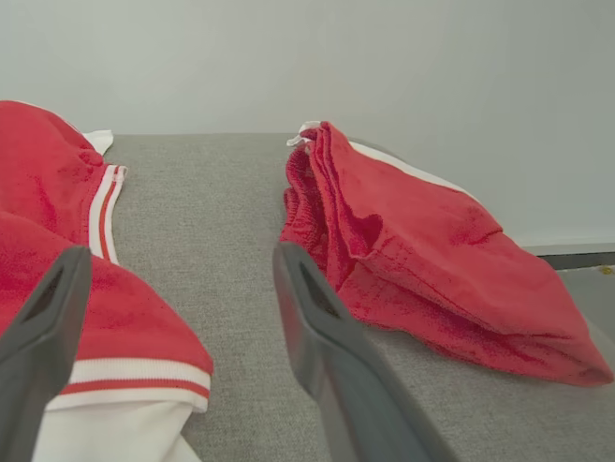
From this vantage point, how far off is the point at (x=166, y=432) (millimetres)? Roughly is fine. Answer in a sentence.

The camera depth at the point at (x=166, y=432) is 158 mm.

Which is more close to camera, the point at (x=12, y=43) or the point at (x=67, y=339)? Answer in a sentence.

When the point at (x=12, y=43) and the point at (x=67, y=339) are compared by distance to the camera, the closer is the point at (x=67, y=339).

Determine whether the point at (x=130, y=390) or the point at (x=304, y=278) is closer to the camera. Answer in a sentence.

For the point at (x=130, y=390) versus the point at (x=304, y=278), closer to the camera is the point at (x=304, y=278).

